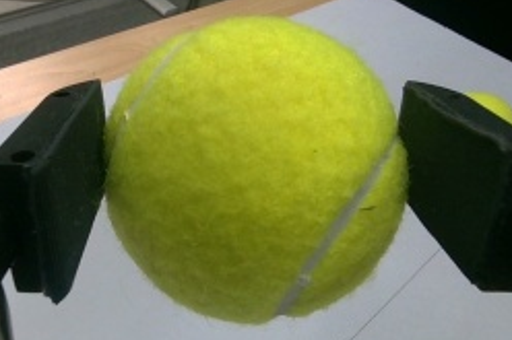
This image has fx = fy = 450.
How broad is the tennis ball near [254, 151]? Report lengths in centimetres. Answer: 6.6 cm or so.
